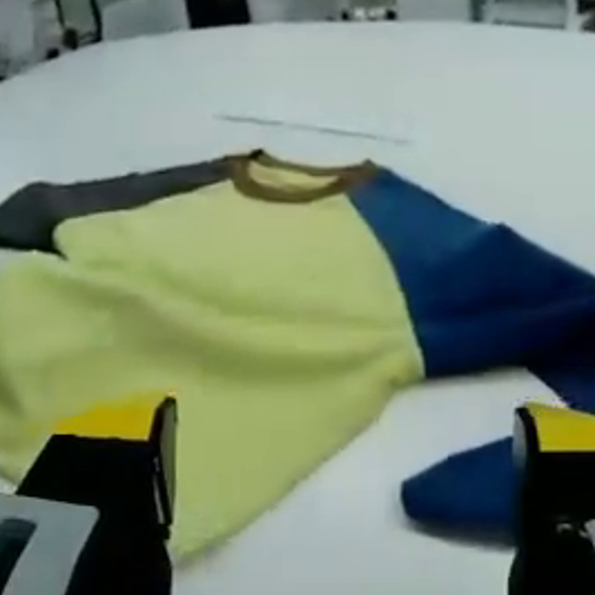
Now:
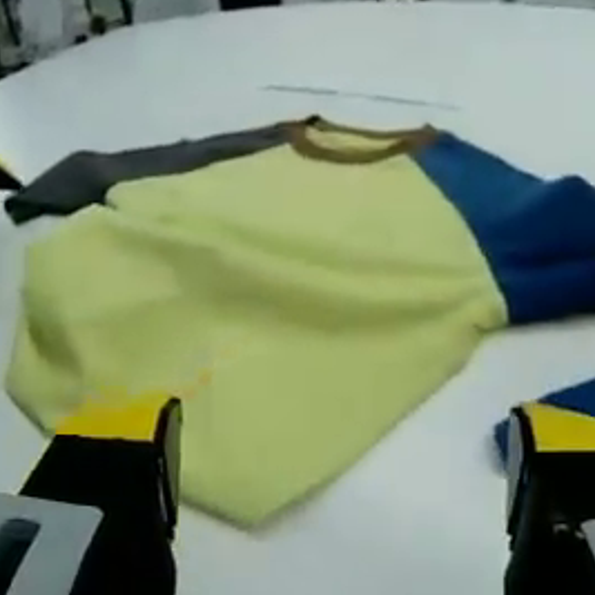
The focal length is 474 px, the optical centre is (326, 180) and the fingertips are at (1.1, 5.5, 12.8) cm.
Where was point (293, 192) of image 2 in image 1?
[230, 233]
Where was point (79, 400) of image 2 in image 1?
[19, 442]
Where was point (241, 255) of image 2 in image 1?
[172, 302]
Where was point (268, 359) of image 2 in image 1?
[192, 408]
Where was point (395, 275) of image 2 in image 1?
[319, 324]
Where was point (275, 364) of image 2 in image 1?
[198, 413]
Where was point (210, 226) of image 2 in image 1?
[145, 270]
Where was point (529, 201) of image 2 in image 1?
[456, 248]
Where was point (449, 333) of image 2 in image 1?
[367, 385]
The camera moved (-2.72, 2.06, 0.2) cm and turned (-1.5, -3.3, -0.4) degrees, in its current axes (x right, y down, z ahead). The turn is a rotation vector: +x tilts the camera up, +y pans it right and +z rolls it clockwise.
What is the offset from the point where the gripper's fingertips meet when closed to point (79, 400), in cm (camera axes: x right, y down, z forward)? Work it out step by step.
Same point in image 1: (19, 442)
Lens distortion: too large to triangulate
Depth by eye ≈ 19.6 cm
Right of the camera ≈ -12.4 cm
Down from the camera ≈ 11.0 cm
Offset = (right, down, depth) − fingertips = (-12.4, 11.0, 19.6) − (1.1, 5.5, 12.8) = (-13.5, 5.5, 6.8) cm
Between the fingers? no
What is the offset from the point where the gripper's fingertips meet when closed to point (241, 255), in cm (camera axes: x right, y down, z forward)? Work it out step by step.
Same point in image 1: (172, 302)
Lens distortion: too large to triangulate
Depth by eye ≈ 24.8 cm
Right of the camera = (x − centre x) × depth / focal length = (241 − 326) × 24.8 / 474 = -4.4 cm
Down from the camera = (y − centre y) × depth / focal length = (255 − 180) × 24.8 / 474 = 3.9 cm
Offset = (right, down, depth) − fingertips = (-4.4, 3.9, 24.8) − (1.1, 5.5, 12.8) = (-5.5, -1.6, 12.0) cm
Between the fingers? no
